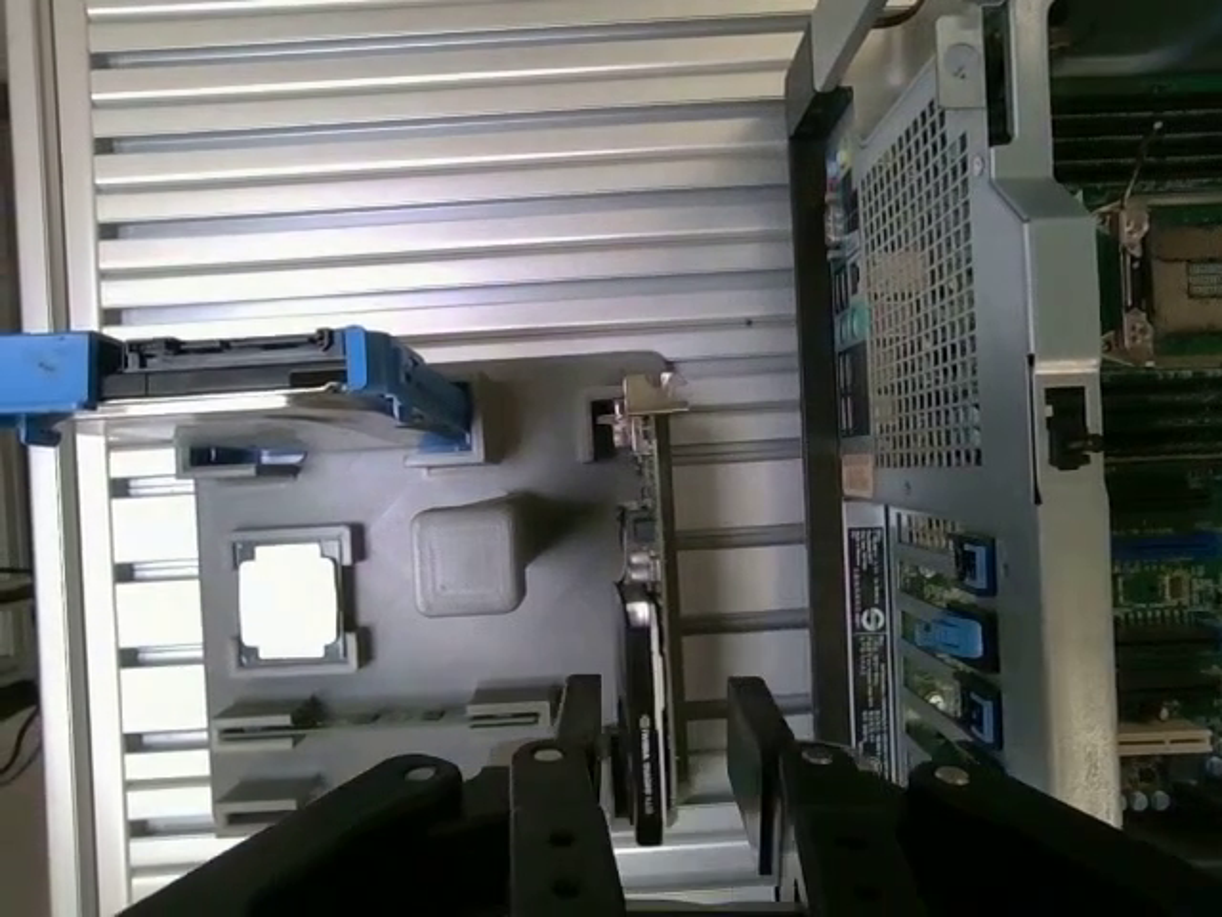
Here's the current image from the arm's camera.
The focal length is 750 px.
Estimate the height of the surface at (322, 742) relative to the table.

It's 2.1 cm up.

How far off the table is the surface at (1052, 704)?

Its height is 16.9 cm.

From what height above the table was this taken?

The camera is at 34.7 cm.

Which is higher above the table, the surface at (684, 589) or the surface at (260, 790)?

The surface at (260, 790) is higher.

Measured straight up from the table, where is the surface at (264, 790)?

Its height is 2.5 cm.

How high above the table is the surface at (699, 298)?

Its height is 0.0 cm.

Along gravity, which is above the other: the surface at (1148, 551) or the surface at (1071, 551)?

The surface at (1071, 551) is higher.

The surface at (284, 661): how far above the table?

Its height is 2.2 cm.

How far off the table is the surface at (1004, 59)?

It's 15.3 cm up.

